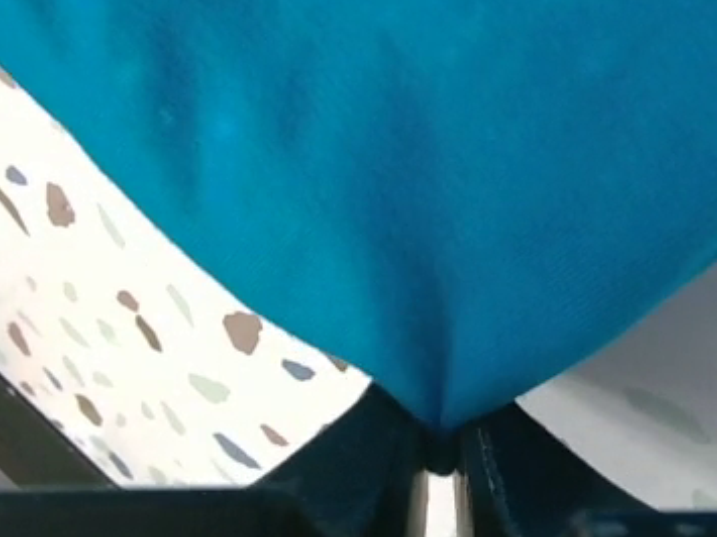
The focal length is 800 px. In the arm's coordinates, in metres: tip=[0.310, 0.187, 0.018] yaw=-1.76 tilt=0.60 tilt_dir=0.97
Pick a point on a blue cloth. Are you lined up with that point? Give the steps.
Blue cloth: at (457, 53)
Spot straight below the gripper: (471, 324)
Gap right in the image ≈ 0.003 m
Gap up in the image ≈ 0.061 m
Image right, in the arm's axes = (cos(yaw), sin(yaw)) = (cos(-1.76), sin(-1.76)) = (-0.188, -0.982)
Image up, in the arm's axes = (-sin(yaw), cos(yaw)) = (0.982, -0.188)
Move = gap right × image right + gap up × image up = 0.003 × (-0.188, -0.982) + 0.061 × (0.982, -0.188) = (0.059, -0.014) m
Target = tip + move = (0.310, 0.187) + (0.059, -0.014) = (0.369, 0.173) m
Length of the move = √(0.059² + (-0.014)²) = 0.061 m
Lined up (within 0.02 m)? 0.061 ≥ 0.02, so no
